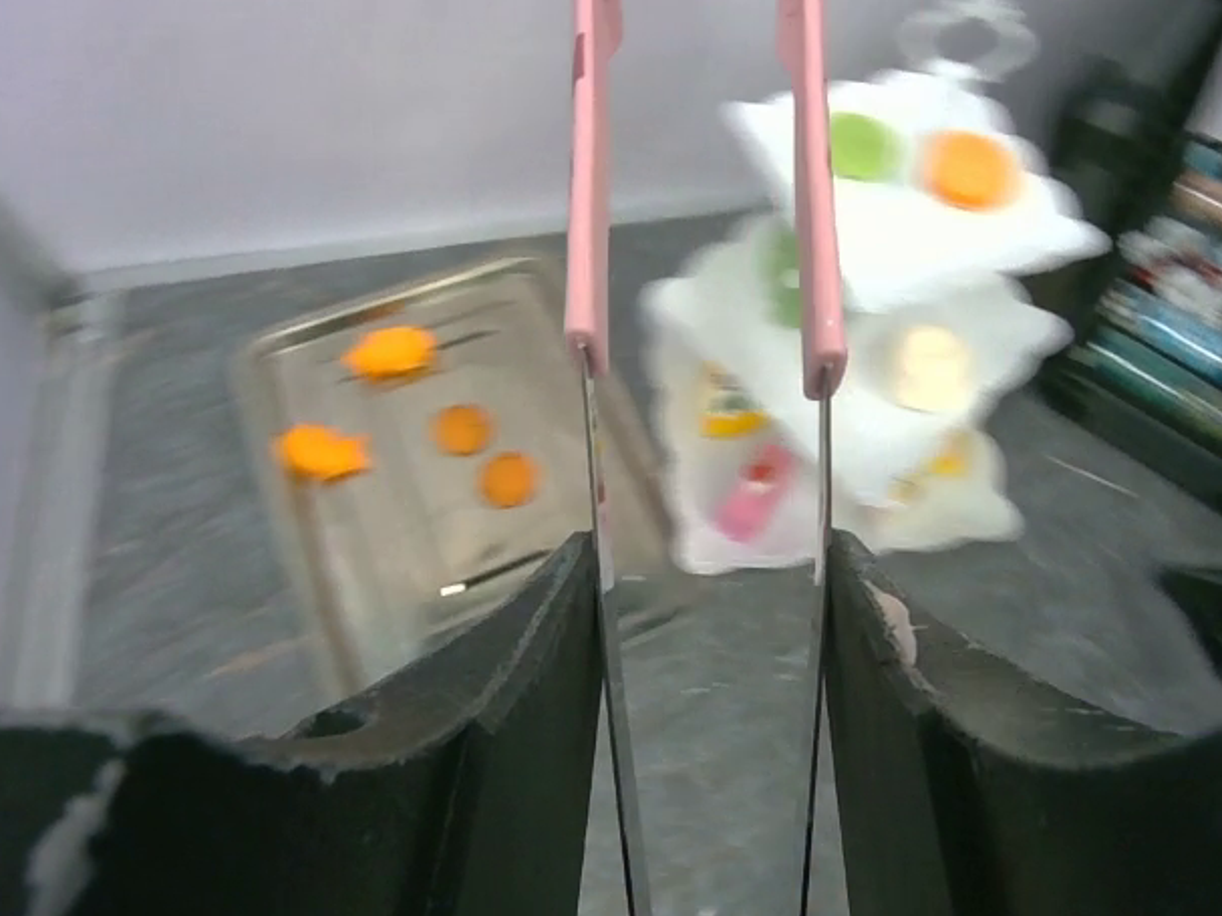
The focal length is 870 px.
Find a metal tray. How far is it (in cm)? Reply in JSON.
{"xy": [405, 556], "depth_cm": 60.4}
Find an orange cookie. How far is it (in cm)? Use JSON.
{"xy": [512, 476], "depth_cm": 63.1}
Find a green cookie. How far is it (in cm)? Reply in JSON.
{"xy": [862, 139], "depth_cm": 45.4}
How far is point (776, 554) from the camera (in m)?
0.607
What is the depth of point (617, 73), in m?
0.658
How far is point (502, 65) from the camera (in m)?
0.632
